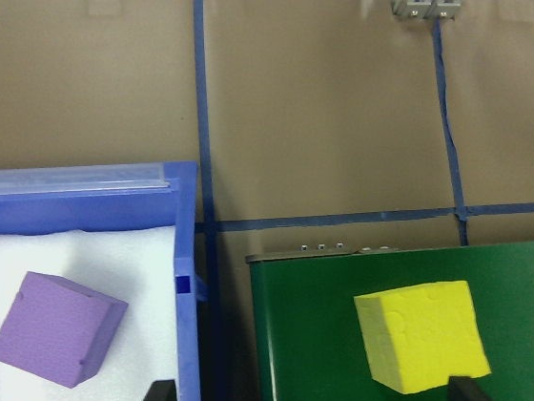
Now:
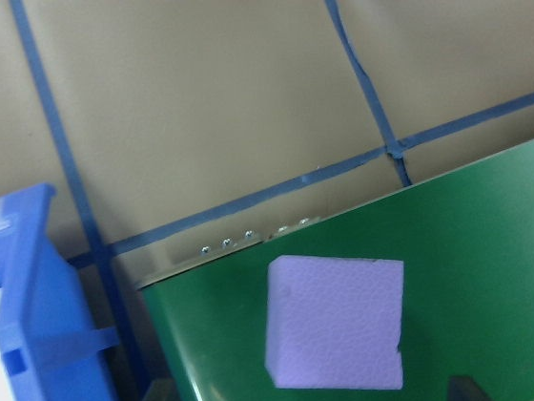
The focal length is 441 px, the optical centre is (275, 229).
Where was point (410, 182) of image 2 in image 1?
[467, 243]
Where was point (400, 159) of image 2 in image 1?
[464, 222]
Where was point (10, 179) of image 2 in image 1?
[156, 149]
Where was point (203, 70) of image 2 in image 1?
[327, 106]
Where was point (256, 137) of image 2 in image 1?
[355, 171]
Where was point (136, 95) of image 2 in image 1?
[270, 112]
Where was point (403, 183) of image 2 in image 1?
[461, 242]
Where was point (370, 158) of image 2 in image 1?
[440, 213]
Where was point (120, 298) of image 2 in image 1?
[216, 265]
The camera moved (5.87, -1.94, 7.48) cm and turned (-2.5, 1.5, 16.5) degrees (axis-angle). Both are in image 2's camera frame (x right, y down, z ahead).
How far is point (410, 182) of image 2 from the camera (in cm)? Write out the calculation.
Same point in image 1: (467, 243)
Lens distortion: small
With the camera's turn undone = (467, 243) rotated by (2.5, -1.5, -16.5) degrees = (447, 171)
Disparity in x = 447 - 410 = 37 px
Pixels from centre = 447 - 275 = 172 px
Depth = (focal length · move right - pixels from centre · move ahead) / disparity = (441 · 5.87 - 172 · 7.48) / 37 = (2588.67 - 1286.56) / 37 = 1302.11 / 37 = 35.2 cm
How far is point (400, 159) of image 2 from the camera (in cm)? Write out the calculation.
Same point in image 1: (464, 222)
Lens distortion: small
With the camera's turn undone = (464, 222) rotated by (2.5, -1.5, -16.5) degrees = (439, 152)
Disparity in x = 439 - 400 = 39 px
Pixels from centre = 439 - 275 = 164 px
Depth = (focal length · move right - pixels from centre · move ahead) / disparity = (441 · 5.87 - 164 · 7.48) / 39 = (2588.67 - 1226.72) / 39 = 1361.95 / 39 = 34.9 cm
